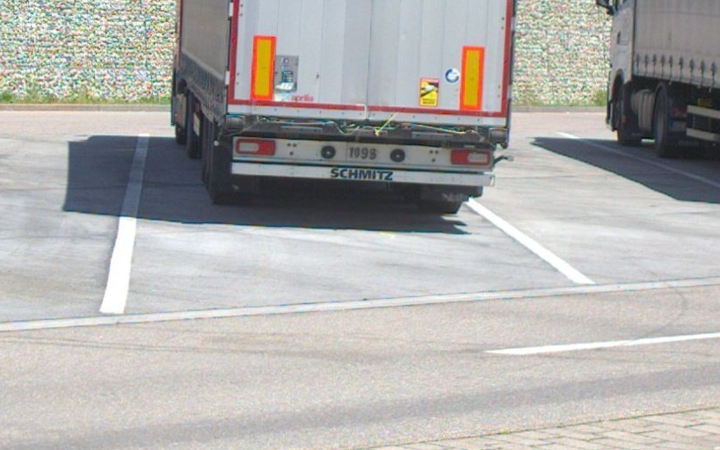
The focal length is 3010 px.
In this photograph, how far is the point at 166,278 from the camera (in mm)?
21509

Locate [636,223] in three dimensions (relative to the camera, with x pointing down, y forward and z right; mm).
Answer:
(-16, 29161, 2649)

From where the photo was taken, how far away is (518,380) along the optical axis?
15040 mm

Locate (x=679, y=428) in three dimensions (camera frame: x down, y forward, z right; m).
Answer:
(0.79, 11.87, 1.24)

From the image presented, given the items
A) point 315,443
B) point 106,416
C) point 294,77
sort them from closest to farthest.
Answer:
1. point 315,443
2. point 106,416
3. point 294,77

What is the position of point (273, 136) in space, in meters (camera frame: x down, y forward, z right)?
(-0.83, 28.61, -0.82)

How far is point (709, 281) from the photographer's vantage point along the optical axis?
23.4 meters

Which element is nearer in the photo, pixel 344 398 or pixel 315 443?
pixel 315 443

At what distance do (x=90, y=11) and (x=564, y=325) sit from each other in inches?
1431

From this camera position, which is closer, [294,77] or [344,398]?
[344,398]

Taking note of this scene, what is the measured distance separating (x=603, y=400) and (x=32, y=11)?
131 feet

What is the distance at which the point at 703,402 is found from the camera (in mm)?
14102

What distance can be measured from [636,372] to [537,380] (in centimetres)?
74

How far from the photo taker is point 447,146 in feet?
94.4

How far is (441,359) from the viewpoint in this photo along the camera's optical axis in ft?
52.7

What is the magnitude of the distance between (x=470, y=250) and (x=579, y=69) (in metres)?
40.0

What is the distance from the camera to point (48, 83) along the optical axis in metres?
53.3

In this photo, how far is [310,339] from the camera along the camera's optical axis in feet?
57.1

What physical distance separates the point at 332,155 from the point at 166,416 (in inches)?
549

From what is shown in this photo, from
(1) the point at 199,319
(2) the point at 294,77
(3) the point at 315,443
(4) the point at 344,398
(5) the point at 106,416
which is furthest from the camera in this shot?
(2) the point at 294,77

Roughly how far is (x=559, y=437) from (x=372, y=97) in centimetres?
1556

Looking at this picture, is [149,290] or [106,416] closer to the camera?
[106,416]

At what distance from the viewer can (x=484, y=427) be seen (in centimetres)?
1284
